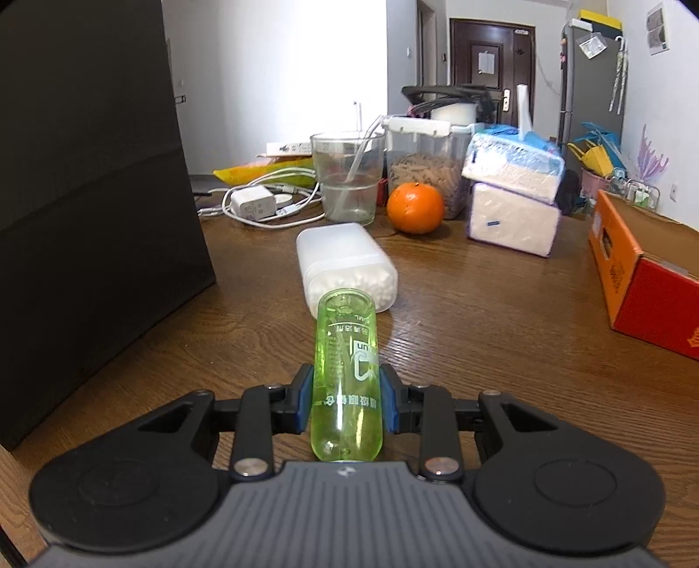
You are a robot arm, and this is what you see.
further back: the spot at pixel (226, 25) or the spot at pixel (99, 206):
the spot at pixel (226, 25)
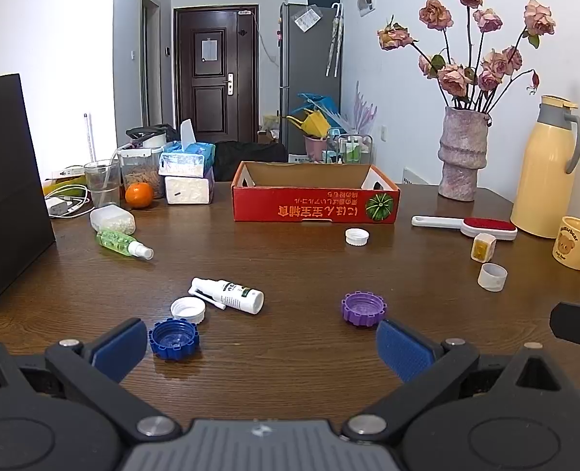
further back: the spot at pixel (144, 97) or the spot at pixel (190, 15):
the spot at pixel (190, 15)
